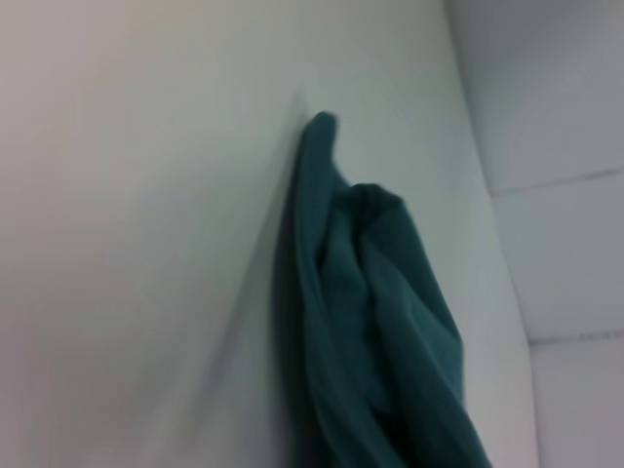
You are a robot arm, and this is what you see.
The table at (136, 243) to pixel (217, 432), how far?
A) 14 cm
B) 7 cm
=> B)
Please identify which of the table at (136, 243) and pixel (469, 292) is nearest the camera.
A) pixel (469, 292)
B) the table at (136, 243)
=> B)
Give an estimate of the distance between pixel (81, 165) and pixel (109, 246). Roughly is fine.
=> 2 cm
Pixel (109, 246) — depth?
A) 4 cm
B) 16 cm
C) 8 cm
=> B)
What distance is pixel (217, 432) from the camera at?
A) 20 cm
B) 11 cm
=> A)
